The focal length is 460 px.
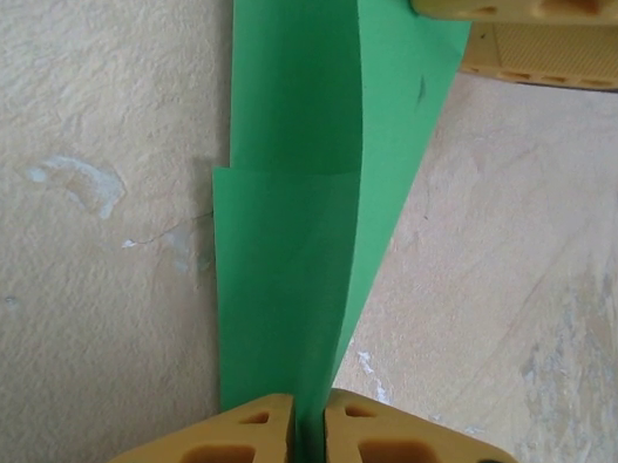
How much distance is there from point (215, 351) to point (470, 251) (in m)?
0.097

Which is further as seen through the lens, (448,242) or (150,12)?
(448,242)

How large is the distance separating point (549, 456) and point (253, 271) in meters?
0.154

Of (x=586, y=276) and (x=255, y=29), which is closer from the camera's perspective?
(x=255, y=29)

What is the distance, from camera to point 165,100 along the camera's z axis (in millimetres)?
90

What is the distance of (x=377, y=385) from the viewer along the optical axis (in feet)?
0.391

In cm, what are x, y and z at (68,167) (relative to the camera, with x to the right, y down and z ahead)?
(-4.1, -1.1, 7.8)

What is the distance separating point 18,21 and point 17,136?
19mm

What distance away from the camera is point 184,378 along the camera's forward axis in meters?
0.087

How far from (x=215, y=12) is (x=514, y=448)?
16.5 cm

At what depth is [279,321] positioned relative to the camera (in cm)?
9.0

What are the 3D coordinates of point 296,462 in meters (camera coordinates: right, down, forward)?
(-0.002, 0.042, 0.081)

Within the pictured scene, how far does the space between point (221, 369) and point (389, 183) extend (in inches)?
1.99

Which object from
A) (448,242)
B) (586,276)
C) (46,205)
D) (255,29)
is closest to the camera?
(46,205)

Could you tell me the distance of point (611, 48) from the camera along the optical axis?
0.444ft

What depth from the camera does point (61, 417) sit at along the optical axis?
0.239ft

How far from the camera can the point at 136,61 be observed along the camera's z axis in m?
0.087

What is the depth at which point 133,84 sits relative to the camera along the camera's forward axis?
8.6cm

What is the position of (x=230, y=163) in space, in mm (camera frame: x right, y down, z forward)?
(-16, -14, 96)

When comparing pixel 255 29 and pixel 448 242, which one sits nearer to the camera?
pixel 255 29

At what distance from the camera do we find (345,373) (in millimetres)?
112

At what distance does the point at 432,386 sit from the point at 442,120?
84 millimetres

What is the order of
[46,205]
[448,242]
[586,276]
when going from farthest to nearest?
[586,276], [448,242], [46,205]
